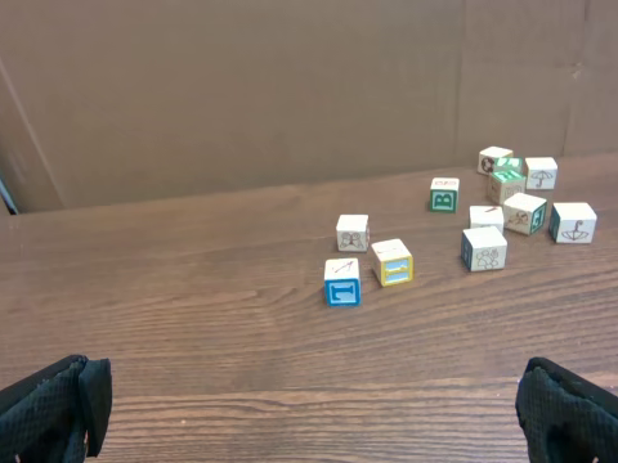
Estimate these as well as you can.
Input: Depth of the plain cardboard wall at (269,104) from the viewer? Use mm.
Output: About 591 millimetres.
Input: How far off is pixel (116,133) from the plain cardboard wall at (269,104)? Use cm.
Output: They're about 24.6 centimetres apart.
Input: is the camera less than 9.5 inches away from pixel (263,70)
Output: no
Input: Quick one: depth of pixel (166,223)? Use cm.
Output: 57.3 centimetres from the camera.
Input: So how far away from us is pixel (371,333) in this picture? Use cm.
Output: Roughly 34.2 centimetres from the viewpoint.
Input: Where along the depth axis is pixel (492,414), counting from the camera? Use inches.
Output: That's 10.5 inches.
